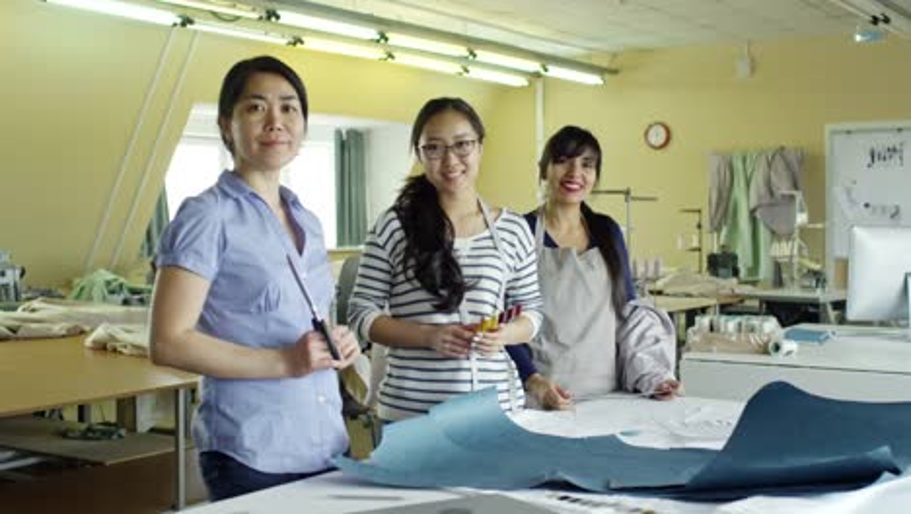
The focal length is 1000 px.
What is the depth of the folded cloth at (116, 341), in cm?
378.7
